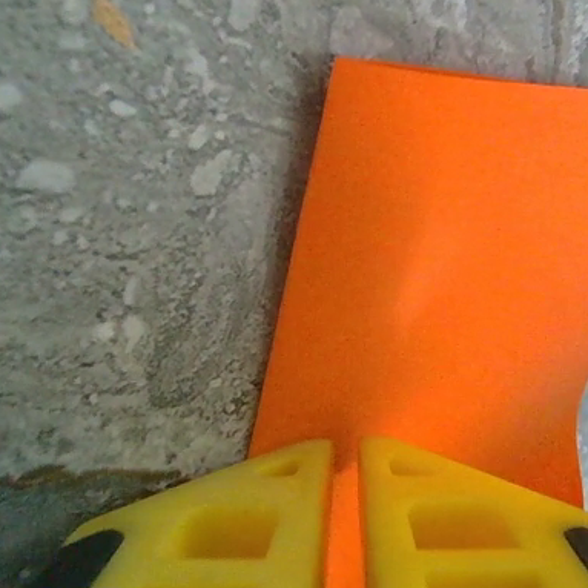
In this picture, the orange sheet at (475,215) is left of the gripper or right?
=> Pretty sure it's right.
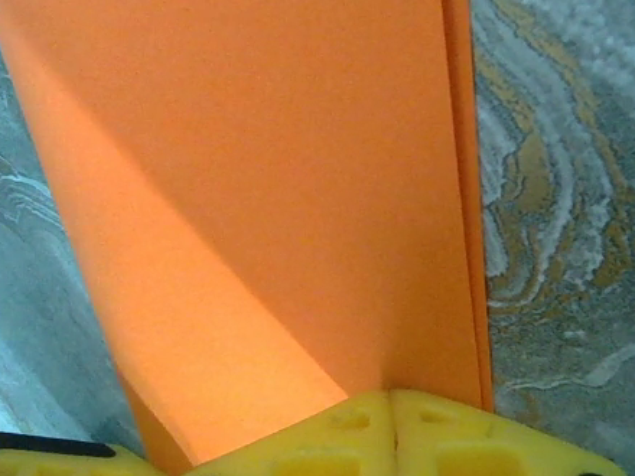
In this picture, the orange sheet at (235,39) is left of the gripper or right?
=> Pretty sure it's left.
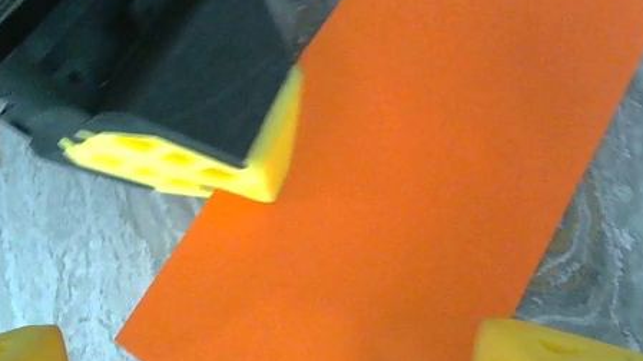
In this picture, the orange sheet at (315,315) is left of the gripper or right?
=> Pretty sure it's right.
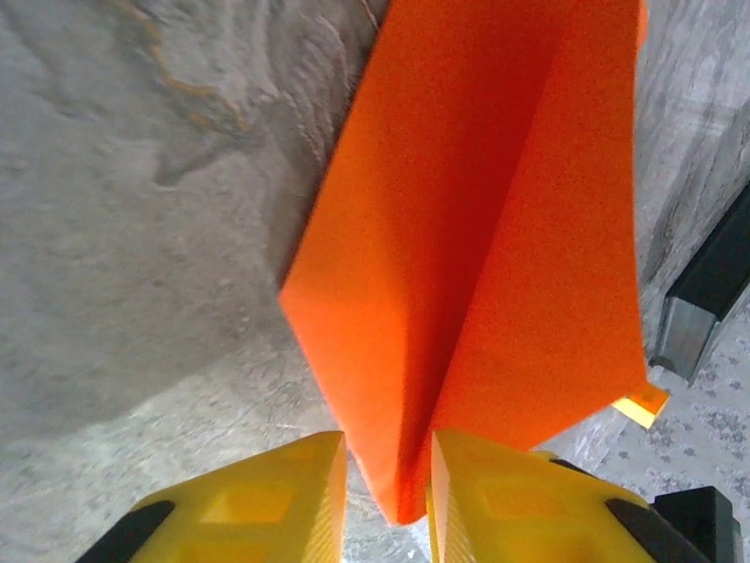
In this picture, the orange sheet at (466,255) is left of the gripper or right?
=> Pretty sure it's right.
